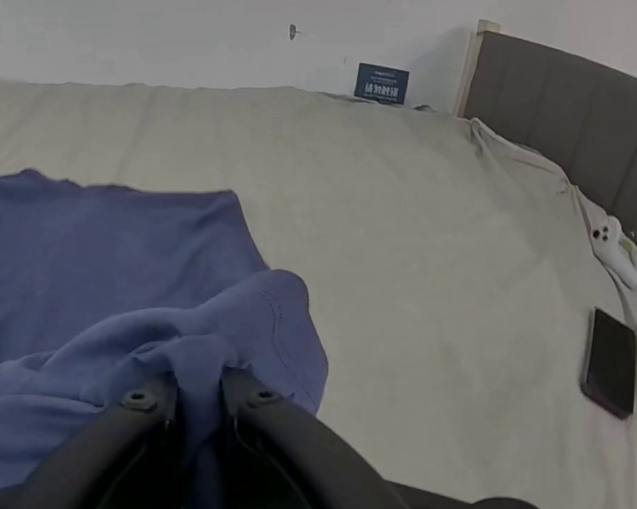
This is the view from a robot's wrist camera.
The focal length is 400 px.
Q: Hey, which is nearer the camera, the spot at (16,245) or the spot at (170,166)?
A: the spot at (16,245)
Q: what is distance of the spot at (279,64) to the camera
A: approximately 41.5 in
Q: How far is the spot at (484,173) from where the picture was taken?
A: approximately 29.6 in
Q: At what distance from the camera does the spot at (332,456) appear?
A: approximately 2.8 in
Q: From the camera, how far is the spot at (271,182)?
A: approximately 21.4 in
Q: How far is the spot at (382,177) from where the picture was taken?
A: approximately 25.2 in
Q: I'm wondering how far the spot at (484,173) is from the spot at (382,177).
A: approximately 10.0 in
